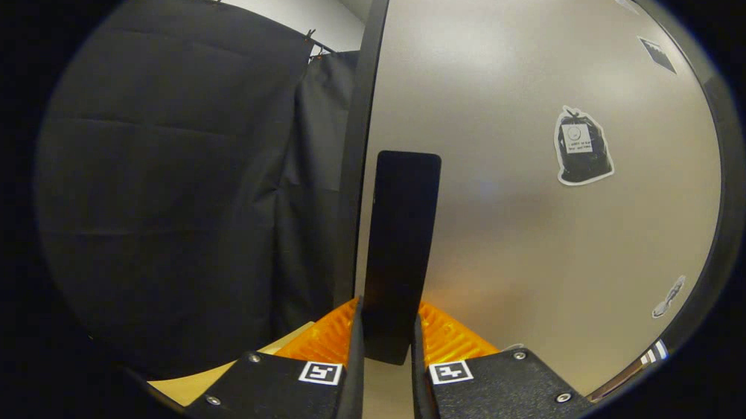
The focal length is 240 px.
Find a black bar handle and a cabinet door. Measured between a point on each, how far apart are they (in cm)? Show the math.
Black bar handle: at (403, 234), depth: about 11.8 cm
Cabinet door: at (505, 218), depth: about 13.7 cm
Difference in the image plane: about 6.7 cm
Depth difference = 13.7 - 11.8 = 1.9 cm
Straight-line distance = sqrt(difference in the image plane^2 + depth difference^2) = sqrt(6.7^2 + 1.9^2) = 7.0 cm
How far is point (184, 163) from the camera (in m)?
0.574
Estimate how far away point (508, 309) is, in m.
0.136
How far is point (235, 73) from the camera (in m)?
0.691
